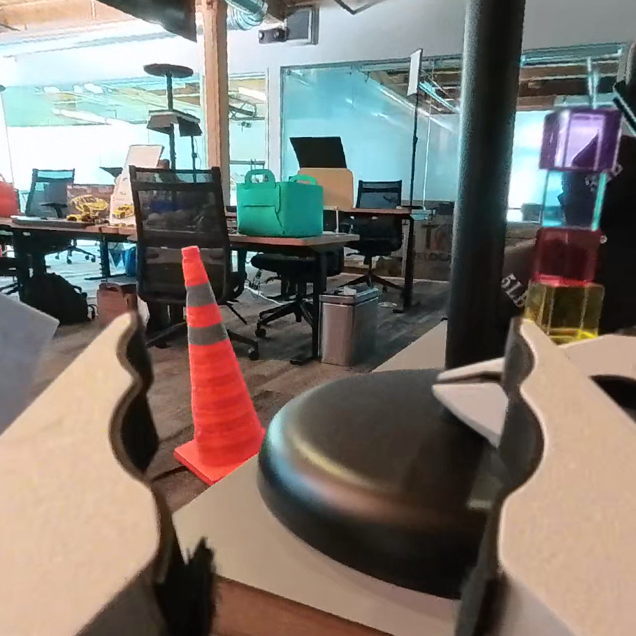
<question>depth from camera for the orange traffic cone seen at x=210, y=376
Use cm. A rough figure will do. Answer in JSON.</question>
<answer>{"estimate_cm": 172}</answer>
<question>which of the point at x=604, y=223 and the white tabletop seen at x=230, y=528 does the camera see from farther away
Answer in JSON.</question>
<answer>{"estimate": "point at x=604, y=223"}</answer>
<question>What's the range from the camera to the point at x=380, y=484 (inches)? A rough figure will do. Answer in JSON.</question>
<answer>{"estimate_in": 10}</answer>
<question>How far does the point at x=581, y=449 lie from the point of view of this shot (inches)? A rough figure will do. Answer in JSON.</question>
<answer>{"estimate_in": 3}</answer>
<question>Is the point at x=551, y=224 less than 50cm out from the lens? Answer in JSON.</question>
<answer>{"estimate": true}</answer>
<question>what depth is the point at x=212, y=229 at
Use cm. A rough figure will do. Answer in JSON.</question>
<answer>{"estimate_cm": 284}</answer>
